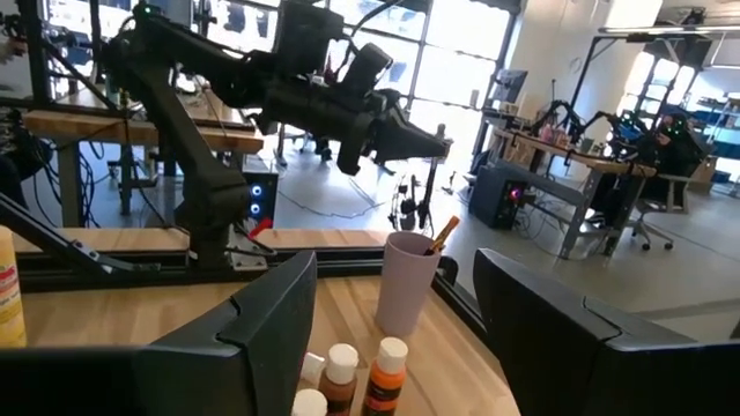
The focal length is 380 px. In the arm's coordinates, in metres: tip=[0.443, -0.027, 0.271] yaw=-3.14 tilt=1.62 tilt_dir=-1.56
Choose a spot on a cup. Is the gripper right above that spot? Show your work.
Cup: pixel (404, 283)
Going straight down, the gripper lands: below the picture
Error right in the picture ≈ 0.062 m
Error up in the picture ≈ 0.345 m
Picture right, in the arm's axes = (cos(yaw), sin(yaw)) = (cos(-3.14), sin(-3.14)) = (-1.000, -0.002)
Picture up, in the arm's axes = (-sin(yaw), cos(yaw)) = (0.002, -1.000)
Move = error right × picture right + error up × picture up = 0.062 × (-1.000, -0.002) + 0.345 × (0.002, -1.000) = (-0.061, -0.345) m
Goal = tip + move = (0.443, -0.027) + (-0.061, -0.345) = (0.382, -0.372) m
Length of the move = √((-0.061)² + (-0.345)²) = 0.350 m
Lined up (within 0.02 m)? 0.350 ≥ 0.02, so no
